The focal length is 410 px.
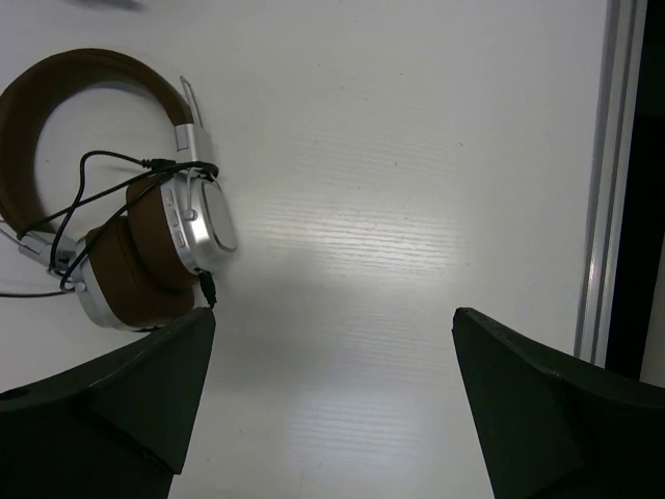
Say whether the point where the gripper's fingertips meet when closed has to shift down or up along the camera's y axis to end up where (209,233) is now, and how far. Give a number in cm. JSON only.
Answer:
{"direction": "up", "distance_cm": 3.4}

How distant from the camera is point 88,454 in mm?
73

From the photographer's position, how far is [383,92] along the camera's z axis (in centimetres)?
31.9

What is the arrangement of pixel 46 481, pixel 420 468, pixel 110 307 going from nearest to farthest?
pixel 46 481 → pixel 110 307 → pixel 420 468

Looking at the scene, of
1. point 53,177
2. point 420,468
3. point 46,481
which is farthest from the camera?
point 420,468

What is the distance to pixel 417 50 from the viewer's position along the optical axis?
1.053ft

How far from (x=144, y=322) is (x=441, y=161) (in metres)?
0.242

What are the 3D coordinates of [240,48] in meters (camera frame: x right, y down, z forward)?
(-0.076, -0.157, 0.308)

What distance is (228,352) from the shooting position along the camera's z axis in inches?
12.17

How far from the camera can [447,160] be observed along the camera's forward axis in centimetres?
32.4

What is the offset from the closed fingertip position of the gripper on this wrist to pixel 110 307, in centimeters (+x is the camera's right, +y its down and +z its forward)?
(-13.0, 0.9, 8.6)

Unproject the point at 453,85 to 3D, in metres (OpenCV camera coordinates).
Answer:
(0.090, -0.134, 0.324)

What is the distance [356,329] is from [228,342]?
99 millimetres

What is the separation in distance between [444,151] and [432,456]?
9.60 inches

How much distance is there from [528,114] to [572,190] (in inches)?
2.83

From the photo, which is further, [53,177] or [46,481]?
[53,177]

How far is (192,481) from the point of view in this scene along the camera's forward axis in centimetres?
30.8

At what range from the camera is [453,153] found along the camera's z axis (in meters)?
0.324

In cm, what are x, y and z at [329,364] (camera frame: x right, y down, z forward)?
(-0.8, 8.5, 31.6)

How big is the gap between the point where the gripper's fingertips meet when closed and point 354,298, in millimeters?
170

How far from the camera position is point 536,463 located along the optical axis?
0.289 ft

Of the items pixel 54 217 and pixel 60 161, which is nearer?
pixel 54 217

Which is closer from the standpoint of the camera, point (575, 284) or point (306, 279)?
point (306, 279)

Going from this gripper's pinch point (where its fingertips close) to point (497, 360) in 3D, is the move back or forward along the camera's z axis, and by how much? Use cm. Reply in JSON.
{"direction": "back", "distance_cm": 4.0}

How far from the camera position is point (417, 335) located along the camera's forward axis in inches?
12.70

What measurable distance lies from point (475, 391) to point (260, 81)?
27.3cm

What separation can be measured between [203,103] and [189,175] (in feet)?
0.299
